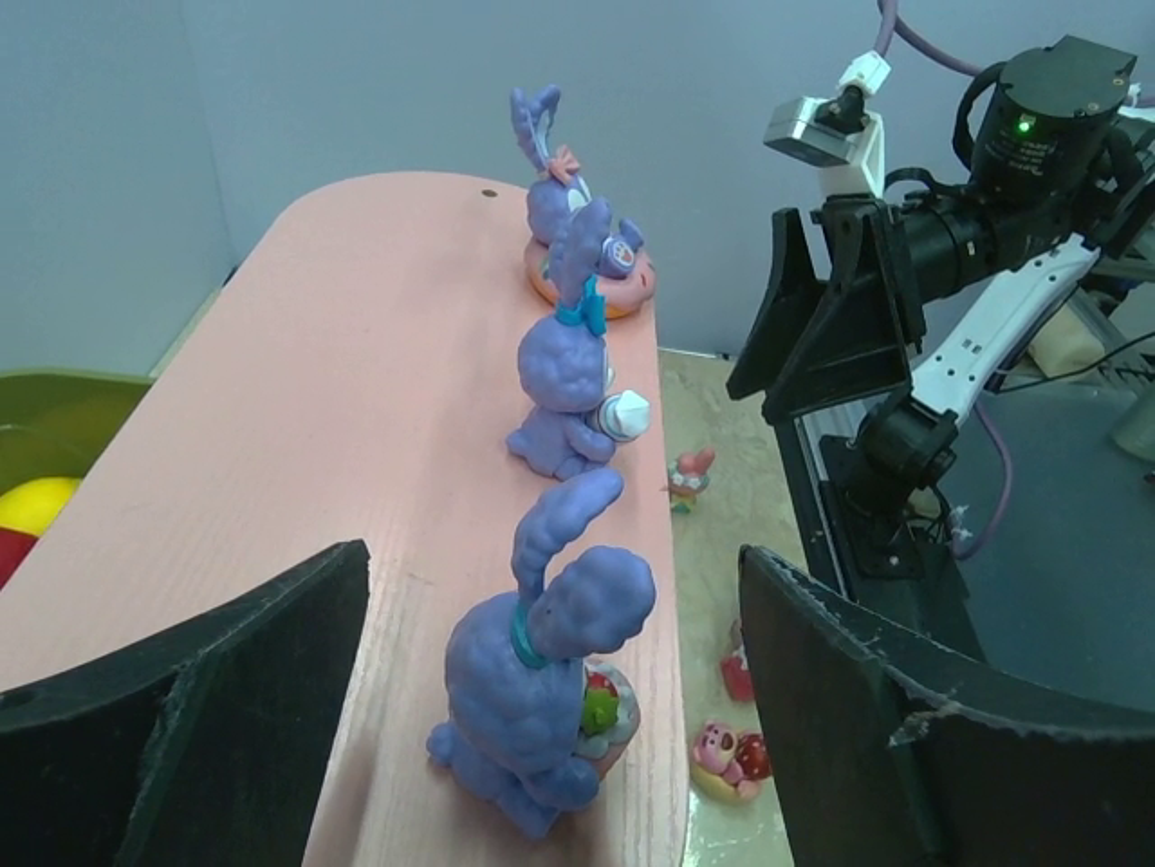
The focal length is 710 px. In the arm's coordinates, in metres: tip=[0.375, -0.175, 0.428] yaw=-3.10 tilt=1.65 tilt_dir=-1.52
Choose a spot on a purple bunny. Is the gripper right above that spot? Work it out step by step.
Purple bunny: at (515, 672)
Spot straight below the gripper: (550, 555)
Error right in the image ≈ -0.005 m
Error up in the image ≈ -0.025 m
Image right, in the arm's axes = (cos(yaw), sin(yaw)) = (cos(-3.10), sin(-3.10)) = (-0.999, -0.042)
Image up, in the arm's axes = (-sin(yaw), cos(yaw)) = (0.042, -0.999)
Move = error right · image right + error up · image up = -0.005 · (-0.999, -0.042) + (-0.025) · (0.042, -0.999) = (0.004, 0.025) m
New position = tip + move = (0.375, -0.175) + (0.004, 0.025) = (0.379, -0.150) m
Length of the move = √(0.004² + 0.025²) = 0.025 m
Lined up (within 0.02 m)? 0.025 ≥ 0.02, so no
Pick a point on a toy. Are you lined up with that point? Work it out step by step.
Toy: at (627, 279)
Spot straight below the gripper: (550, 555)
Error right in the image ≈ 0.033 m
Error up in the image ≈ 0.184 m
Image right, in the arm's axes = (cos(yaw), sin(yaw)) = (cos(-3.10), sin(-3.10)) = (-0.999, -0.042)
Image up, in the arm's axes = (-sin(yaw), cos(yaw)) = (0.042, -0.999)
Move = error right · image right + error up · image up = 0.033 · (-0.999, -0.042) + 0.184 · (0.042, -0.999) = (-0.025, -0.185) m
New position = tip + move = (0.375, -0.175) + (-0.025, -0.185) = (0.350, -0.360) m
Length of the move = √((-0.025)² + (-0.185)²) = 0.187 m
Lined up (within 0.02 m)? 0.187 ≥ 0.02, so no
